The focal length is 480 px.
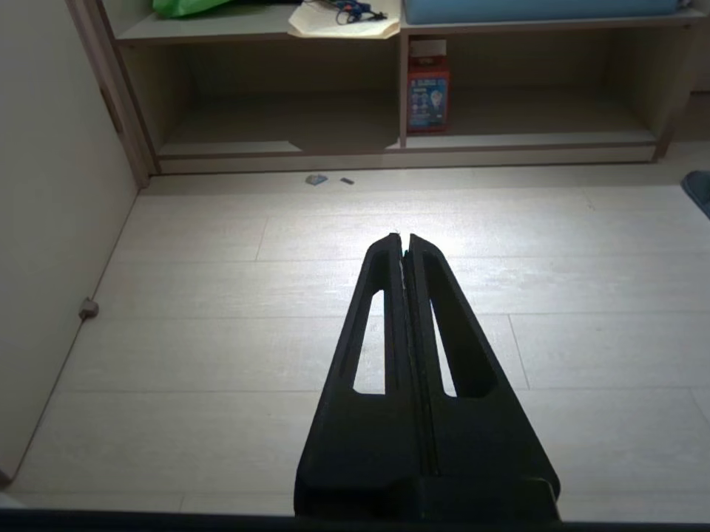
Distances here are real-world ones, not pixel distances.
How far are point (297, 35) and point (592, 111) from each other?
1.024 meters

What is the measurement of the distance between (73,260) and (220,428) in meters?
0.549

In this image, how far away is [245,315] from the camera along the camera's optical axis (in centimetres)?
108.6

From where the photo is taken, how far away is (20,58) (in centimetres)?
98.4

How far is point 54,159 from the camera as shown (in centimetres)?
106.2

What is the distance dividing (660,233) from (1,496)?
1.532 m

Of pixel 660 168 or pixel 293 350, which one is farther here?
pixel 660 168

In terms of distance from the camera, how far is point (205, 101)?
1832 millimetres

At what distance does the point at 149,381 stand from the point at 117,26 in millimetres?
987

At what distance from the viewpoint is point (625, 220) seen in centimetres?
128.1

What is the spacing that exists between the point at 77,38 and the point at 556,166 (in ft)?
4.567

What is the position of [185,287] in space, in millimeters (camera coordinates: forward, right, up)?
(1165, -410, -50)

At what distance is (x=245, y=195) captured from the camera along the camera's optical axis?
1.464 meters

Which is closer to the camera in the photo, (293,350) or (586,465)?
(586,465)

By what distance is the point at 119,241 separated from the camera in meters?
1.315

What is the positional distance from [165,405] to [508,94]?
152.8 centimetres

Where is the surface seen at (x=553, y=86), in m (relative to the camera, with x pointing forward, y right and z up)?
(1.780, 0.740, 0.669)

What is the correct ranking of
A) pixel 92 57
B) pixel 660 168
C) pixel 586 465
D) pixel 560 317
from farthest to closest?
pixel 660 168
pixel 92 57
pixel 560 317
pixel 586 465

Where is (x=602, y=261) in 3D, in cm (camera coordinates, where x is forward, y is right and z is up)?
(116.3, 60.5, 1.0)

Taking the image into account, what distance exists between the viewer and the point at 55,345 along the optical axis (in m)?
0.994

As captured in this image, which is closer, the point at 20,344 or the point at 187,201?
the point at 20,344

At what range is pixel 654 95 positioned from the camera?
1.465 meters

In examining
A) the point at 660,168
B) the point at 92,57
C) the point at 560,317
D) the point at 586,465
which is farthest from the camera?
the point at 660,168
